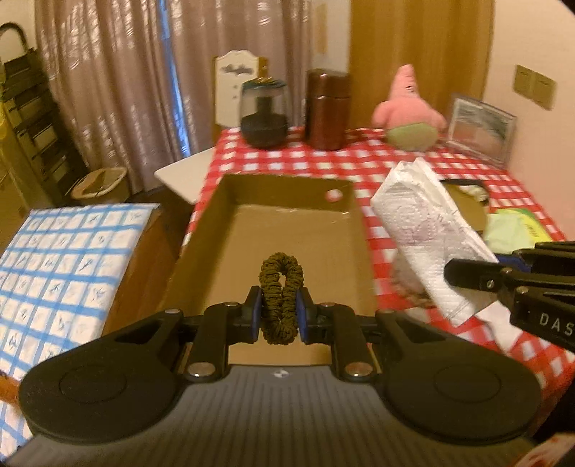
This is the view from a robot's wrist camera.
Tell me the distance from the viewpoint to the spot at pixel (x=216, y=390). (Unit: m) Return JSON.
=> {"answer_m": 0.050}
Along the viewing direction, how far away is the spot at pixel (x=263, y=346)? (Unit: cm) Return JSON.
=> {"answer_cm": 27.5}
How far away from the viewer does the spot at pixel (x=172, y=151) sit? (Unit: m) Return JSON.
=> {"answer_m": 1.620}
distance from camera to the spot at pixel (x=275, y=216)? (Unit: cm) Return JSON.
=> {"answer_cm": 44.2}
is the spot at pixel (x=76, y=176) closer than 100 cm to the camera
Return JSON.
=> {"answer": false}
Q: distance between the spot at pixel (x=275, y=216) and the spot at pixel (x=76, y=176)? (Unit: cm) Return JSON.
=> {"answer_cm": 203.0}
